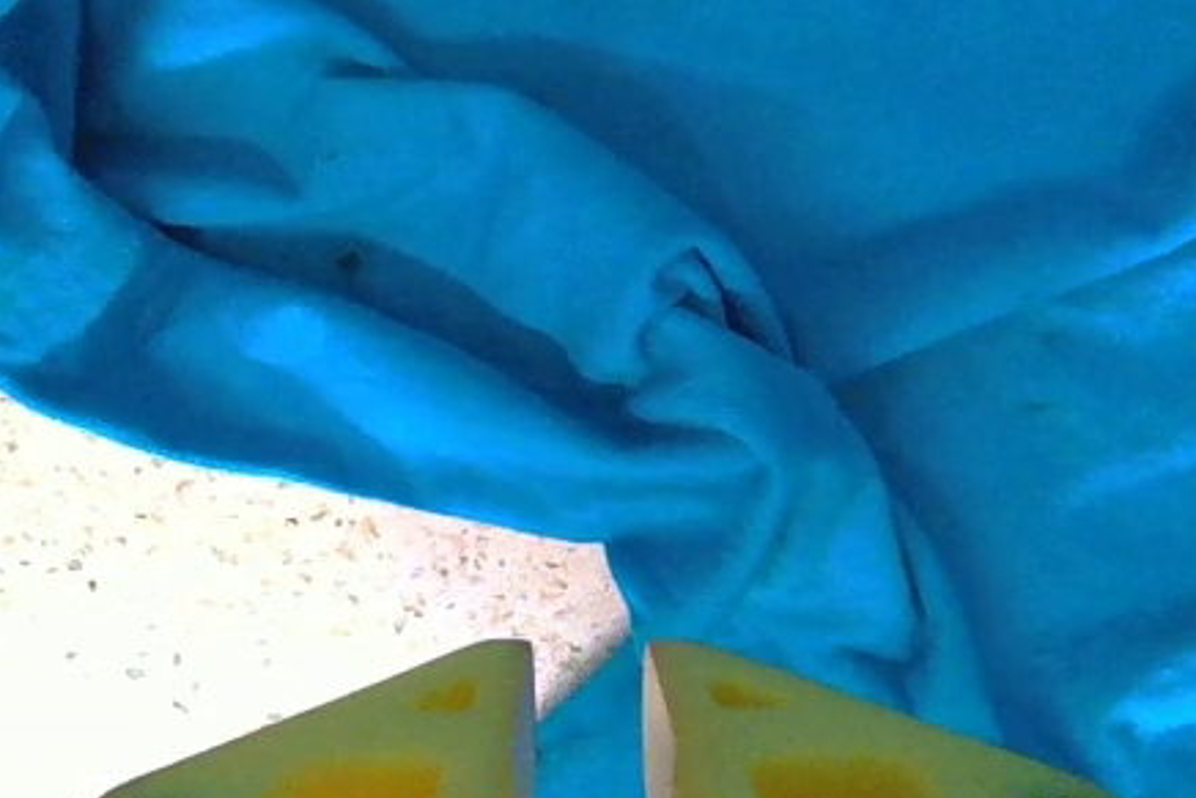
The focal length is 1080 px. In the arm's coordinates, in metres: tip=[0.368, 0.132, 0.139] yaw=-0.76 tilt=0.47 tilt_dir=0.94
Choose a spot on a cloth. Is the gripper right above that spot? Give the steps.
Cloth: pixel (796, 119)
Going straight down, the gripper lands at: (624, 479)
Offset right in the picture ≈ 0.034 m
Offset up in the picture ≈ 0.069 m
Picture right, in the arm's axes = (cos(yaw), sin(yaw)) = (cos(-0.76), sin(-0.76)) = (0.725, -0.689)
Picture up, in the arm's axes = (-sin(yaw), cos(yaw)) = (0.689, 0.725)
Move = offset right * picture right + offset up * picture up = 0.034 * (0.725, -0.689) + 0.069 * (0.689, 0.725) = (0.072, 0.027) m
Target = tip + move = (0.368, 0.132) + (0.072, 0.027) = (0.440, 0.159) m
Distance to move = sqrt(0.072^2 + 0.027^2) = 0.077 m
Lined up (within 0.02 m)? 0.077 >= 0.02, so no
